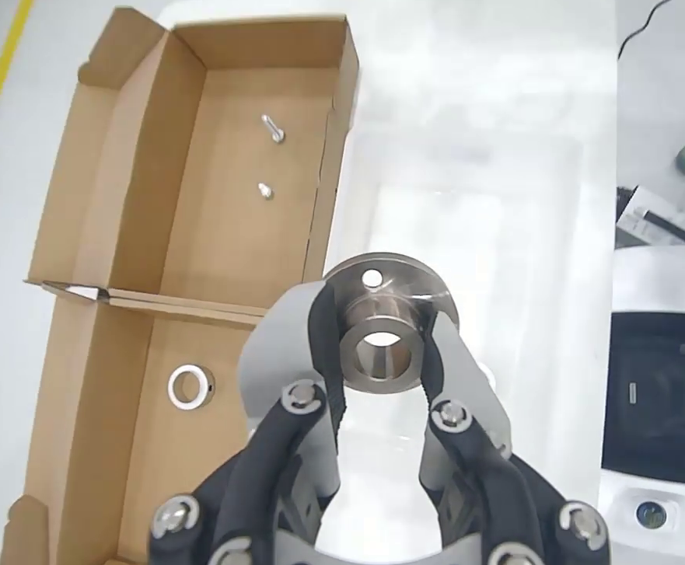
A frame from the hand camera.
the spot at pixel <487, 239> distance to camera = 39 cm
camera range to the flanged metal bushing at <389, 287> = 13 cm
camera depth of the adjoining box at <234, 64> = 50 cm
